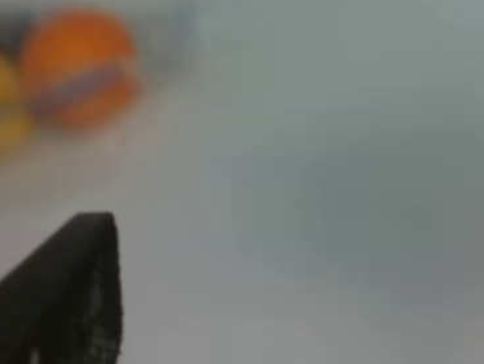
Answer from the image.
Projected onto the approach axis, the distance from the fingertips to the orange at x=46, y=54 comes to 0.390m.
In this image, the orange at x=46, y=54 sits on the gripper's left.
